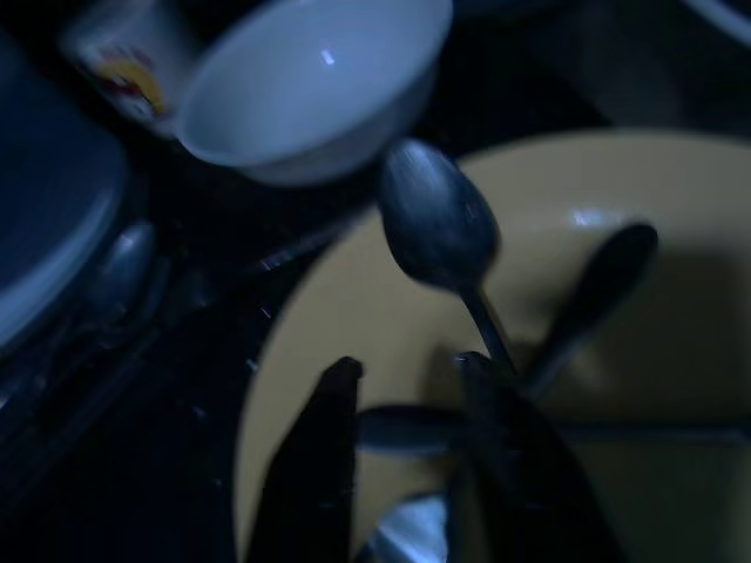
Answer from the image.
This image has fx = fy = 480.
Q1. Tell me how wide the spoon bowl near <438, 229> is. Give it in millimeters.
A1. 47 millimeters

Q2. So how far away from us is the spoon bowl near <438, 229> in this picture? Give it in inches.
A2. 5.8 inches

